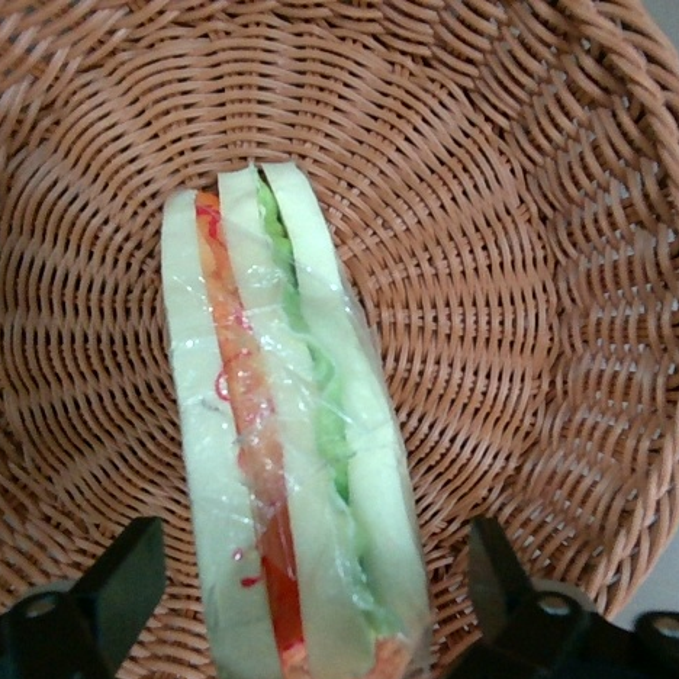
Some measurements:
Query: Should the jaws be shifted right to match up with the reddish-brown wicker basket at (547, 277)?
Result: yes
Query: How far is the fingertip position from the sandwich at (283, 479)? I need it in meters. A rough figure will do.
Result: 0.05
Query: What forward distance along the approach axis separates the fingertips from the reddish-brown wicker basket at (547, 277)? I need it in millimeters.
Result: 54
